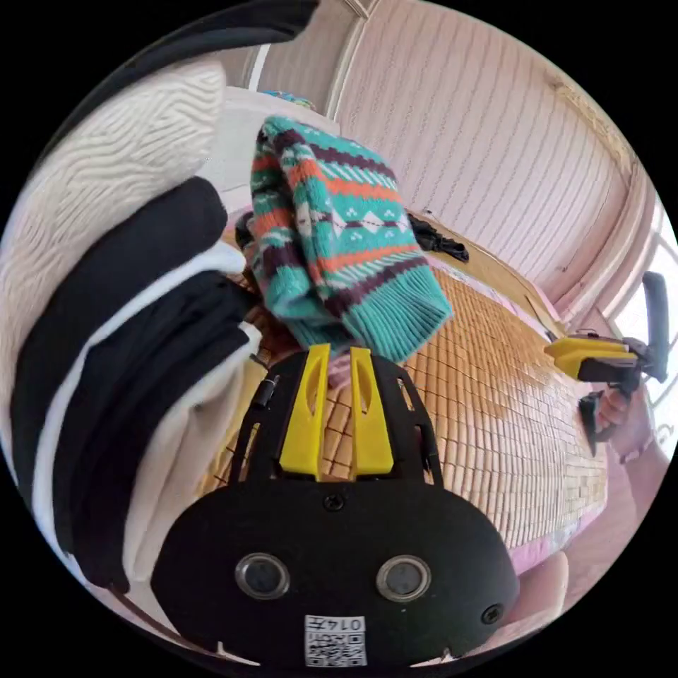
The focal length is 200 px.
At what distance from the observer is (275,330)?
250 mm

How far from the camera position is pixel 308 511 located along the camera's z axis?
43mm
